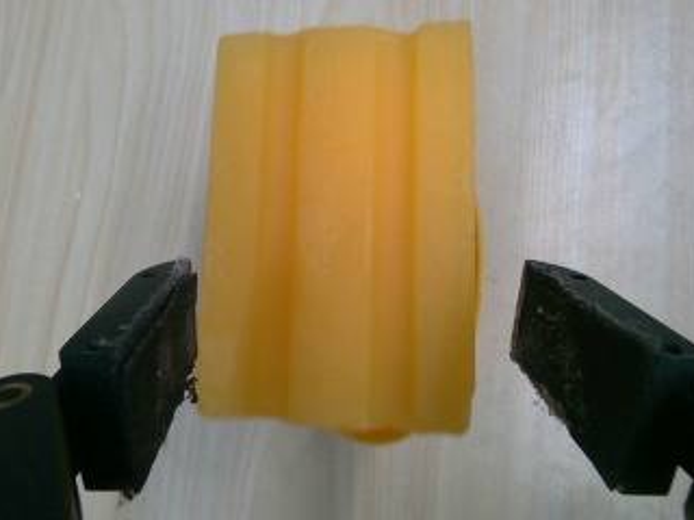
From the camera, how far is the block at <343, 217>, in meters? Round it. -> Approx. 0.12 m.
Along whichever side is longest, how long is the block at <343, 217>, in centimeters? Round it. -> Approx. 11 cm.
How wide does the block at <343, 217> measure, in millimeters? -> Approx. 70 mm.
